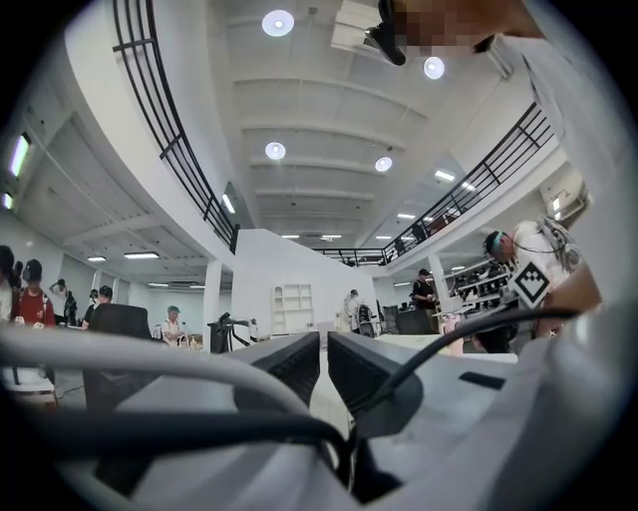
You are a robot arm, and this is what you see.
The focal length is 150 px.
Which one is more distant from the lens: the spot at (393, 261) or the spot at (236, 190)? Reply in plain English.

My answer is the spot at (393, 261).

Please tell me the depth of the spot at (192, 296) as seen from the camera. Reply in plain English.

Roughly 4.64 metres from the viewpoint.

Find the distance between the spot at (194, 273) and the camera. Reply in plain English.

Estimated at 4.13 metres.

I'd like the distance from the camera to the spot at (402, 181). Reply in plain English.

Somewhere near 4.98 metres.

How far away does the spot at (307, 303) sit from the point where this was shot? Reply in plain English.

It's roughly 3.74 metres from the lens.

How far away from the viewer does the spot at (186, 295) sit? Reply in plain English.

The depth is 4.58 metres.

